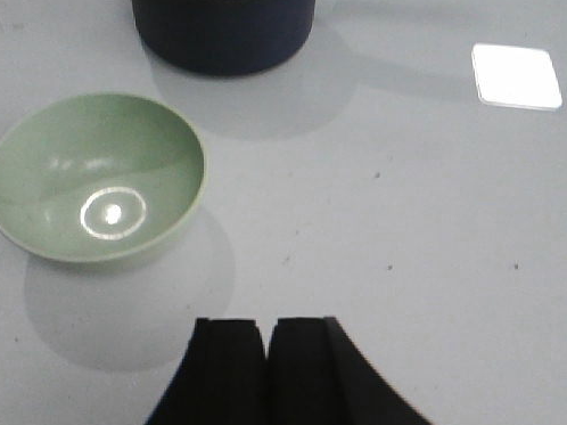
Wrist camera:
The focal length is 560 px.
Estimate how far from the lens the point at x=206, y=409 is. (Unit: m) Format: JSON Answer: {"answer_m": 0.08}
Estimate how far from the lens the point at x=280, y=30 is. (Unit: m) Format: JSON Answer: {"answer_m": 0.46}
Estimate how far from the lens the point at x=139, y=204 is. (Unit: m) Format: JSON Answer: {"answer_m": 0.40}
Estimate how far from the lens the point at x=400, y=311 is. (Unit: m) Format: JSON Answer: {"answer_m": 0.37}
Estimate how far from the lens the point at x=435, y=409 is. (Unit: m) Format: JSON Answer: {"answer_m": 0.34}
